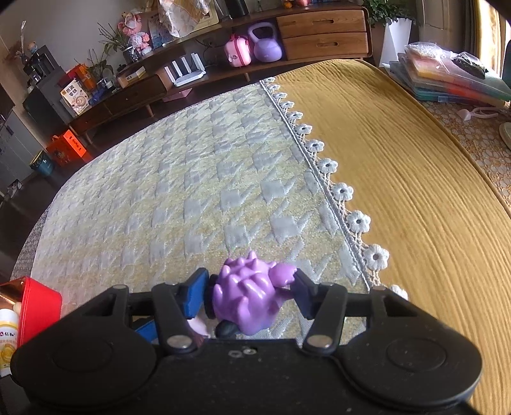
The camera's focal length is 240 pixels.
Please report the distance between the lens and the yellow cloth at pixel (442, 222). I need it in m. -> About 0.156 m
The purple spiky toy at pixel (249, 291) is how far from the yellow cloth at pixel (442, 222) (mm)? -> About 174 mm
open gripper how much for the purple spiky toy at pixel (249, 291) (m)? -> About 0.038 m
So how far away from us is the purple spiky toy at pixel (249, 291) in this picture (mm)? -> About 117 mm
